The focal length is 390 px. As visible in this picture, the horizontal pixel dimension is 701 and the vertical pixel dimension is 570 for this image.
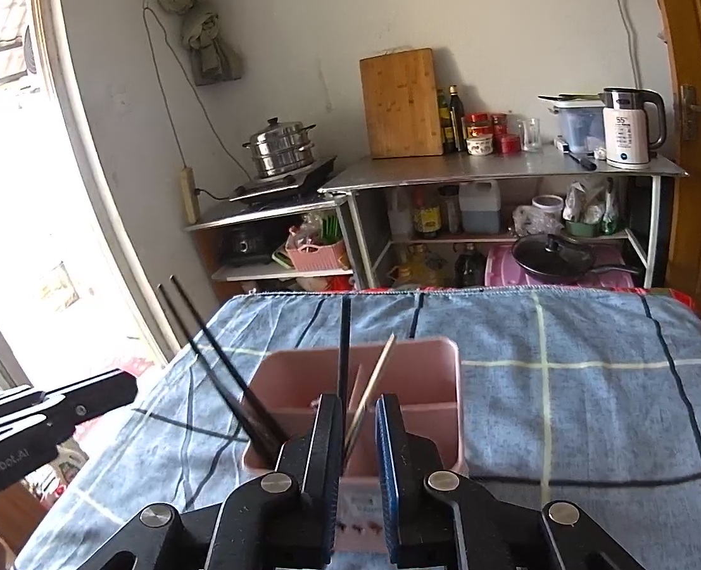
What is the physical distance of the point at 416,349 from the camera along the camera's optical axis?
10.70 inches

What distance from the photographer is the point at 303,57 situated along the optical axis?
1508mm

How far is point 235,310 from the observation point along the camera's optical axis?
68.7 centimetres

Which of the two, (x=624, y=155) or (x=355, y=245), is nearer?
(x=624, y=155)

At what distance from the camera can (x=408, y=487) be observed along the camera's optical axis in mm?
73

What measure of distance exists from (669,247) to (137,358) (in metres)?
2.639

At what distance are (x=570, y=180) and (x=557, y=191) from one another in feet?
0.261

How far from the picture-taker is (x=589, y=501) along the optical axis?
23.7 centimetres

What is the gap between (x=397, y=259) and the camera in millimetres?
1674

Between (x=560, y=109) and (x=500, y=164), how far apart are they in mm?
312

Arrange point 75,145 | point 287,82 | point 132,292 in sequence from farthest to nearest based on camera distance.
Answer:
point 287,82
point 132,292
point 75,145

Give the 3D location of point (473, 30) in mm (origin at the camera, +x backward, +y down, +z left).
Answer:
(-1224, -994, -467)

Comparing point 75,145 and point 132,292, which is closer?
point 75,145

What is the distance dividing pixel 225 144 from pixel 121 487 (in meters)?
1.667

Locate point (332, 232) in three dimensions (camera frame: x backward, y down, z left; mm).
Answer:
(-1406, -192, 66)

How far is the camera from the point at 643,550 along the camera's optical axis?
17.7cm

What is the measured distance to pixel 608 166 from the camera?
0.936 meters

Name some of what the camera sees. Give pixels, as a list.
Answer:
- single dark chopstick [344, 340]
